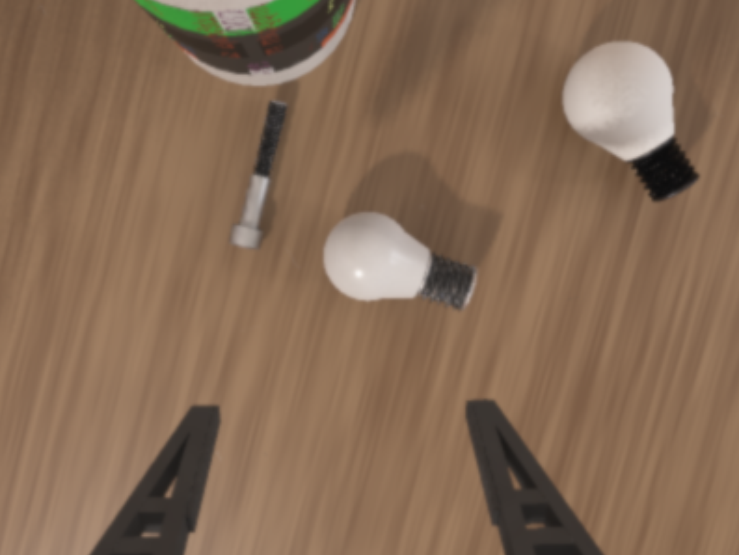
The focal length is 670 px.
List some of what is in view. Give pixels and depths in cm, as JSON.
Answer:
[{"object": "bolt", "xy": [259, 181], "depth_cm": 18.5}, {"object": "bulb", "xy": [393, 263], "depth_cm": 17.4}]

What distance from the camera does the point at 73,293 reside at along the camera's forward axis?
0.193 meters

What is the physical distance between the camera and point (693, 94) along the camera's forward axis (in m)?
0.196

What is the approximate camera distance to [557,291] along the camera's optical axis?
199 mm

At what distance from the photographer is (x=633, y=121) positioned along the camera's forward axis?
0.171 metres

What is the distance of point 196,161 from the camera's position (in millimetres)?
191

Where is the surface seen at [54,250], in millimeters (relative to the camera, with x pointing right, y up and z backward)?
(-91, 8, -191)

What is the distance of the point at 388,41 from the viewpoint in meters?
0.190

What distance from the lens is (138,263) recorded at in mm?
193

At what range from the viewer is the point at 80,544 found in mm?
200
